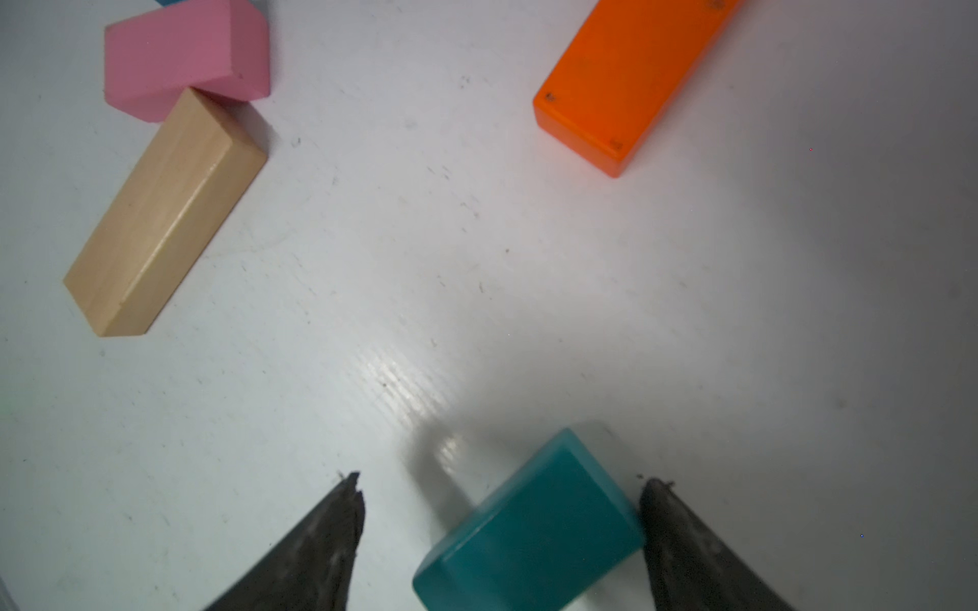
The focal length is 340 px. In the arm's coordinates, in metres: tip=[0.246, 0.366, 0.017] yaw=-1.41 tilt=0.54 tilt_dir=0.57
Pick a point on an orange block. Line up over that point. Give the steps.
Orange block: pixel (636, 47)
Where the gripper would land: (507, 502)
Gap right in the picture ≈ 0.032 m
Gap up in the picture ≈ 0.108 m
Picture right, in the arm's axes = (cos(yaw), sin(yaw)) = (cos(-1.41), sin(-1.41)) = (0.160, -0.987)
Picture up, in the arm's axes = (-sin(yaw), cos(yaw)) = (0.987, 0.160)
Move = gap right × picture right + gap up × picture up = 0.032 × (0.160, -0.987) + 0.108 × (0.987, 0.160) = (0.112, -0.014) m
Target = tip + move = (0.246, 0.366) + (0.112, -0.014) = (0.358, 0.352) m
Length of the move = √(0.112² + (-0.014)²) = 0.113 m
Already lined up (within 0.02 m)? 0.113 ≥ 0.02, so no
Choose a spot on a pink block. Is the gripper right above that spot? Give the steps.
Pink block: pixel (198, 43)
Where the gripper would land: (507, 502)
Gap right in the picture ≈ -0.104 m
Gap up in the picture ≈ 0.131 m
Picture right, in the arm's axes = (cos(yaw), sin(yaw)) = (cos(-1.41), sin(-1.41)) = (0.160, -0.987)
Picture up, in the arm's axes = (-sin(yaw), cos(yaw)) = (0.987, 0.160)
Move = gap right × picture right + gap up × picture up = -0.104 × (0.160, -0.987) + 0.131 × (0.987, 0.160) = (0.113, 0.124) m
Target = tip + move = (0.246, 0.366) + (0.113, 0.124) = (0.359, 0.490) m
Length of the move = √(0.113² + 0.124²) = 0.168 m
Lined up (within 0.02 m)? 0.168 ≥ 0.02, so no
